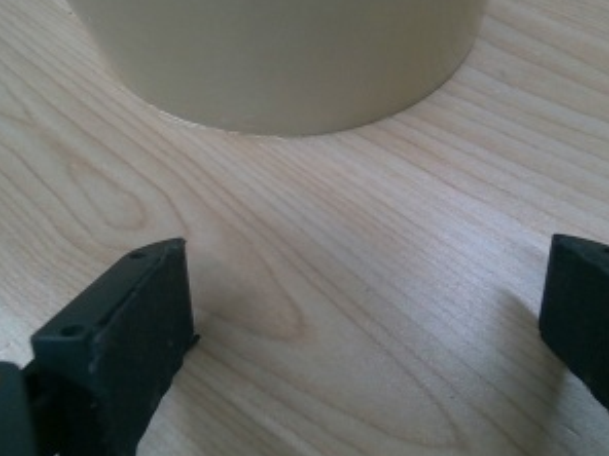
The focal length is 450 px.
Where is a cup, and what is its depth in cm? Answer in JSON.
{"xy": [260, 58], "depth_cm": 10.4}
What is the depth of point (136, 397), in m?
0.065
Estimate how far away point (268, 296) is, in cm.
10.5
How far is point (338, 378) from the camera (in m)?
0.096
